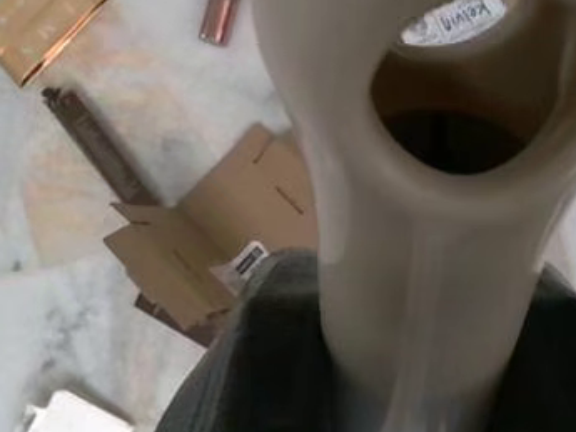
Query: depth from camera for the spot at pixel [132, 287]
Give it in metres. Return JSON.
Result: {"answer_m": 0.697}
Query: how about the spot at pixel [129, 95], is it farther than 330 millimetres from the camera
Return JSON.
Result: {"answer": true}
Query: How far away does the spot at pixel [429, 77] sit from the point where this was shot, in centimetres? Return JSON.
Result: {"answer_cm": 6.4}
